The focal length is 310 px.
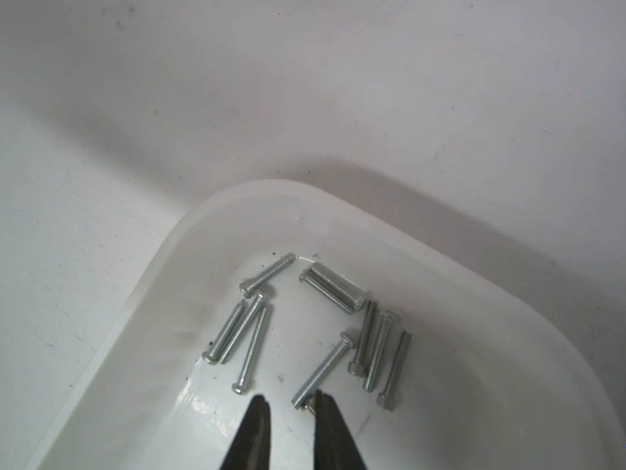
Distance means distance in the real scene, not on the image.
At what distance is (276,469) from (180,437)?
5.4 cm

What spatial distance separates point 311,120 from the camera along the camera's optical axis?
199mm

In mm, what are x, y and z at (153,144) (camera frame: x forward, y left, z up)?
(207, 111, 58)

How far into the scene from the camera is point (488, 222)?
0.573 ft

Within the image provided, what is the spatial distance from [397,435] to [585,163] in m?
0.16

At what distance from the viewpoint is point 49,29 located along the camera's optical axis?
9.78 inches

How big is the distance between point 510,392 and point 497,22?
19.5 centimetres

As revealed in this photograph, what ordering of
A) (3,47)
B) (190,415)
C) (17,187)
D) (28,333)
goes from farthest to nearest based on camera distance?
(3,47) → (17,187) → (28,333) → (190,415)

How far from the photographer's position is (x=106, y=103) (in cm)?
22.0

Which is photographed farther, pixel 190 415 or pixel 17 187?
pixel 17 187

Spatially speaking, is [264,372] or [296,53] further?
[296,53]

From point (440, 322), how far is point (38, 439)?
236mm

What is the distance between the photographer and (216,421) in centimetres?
16.1

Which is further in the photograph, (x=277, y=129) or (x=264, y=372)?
(x=277, y=129)

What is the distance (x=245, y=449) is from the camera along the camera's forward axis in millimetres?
71

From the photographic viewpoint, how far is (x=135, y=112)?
0.21m

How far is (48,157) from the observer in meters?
0.21

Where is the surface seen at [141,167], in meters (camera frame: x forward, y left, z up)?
(0.204, 0.118, 0.043)

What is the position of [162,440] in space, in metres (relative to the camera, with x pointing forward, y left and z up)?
(0.161, 0.082, -0.103)

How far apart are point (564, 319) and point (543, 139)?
88mm

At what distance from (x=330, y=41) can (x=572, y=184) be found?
0.521ft

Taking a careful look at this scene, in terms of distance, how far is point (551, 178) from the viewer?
177 mm

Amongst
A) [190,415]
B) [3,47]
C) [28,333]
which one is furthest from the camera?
[3,47]
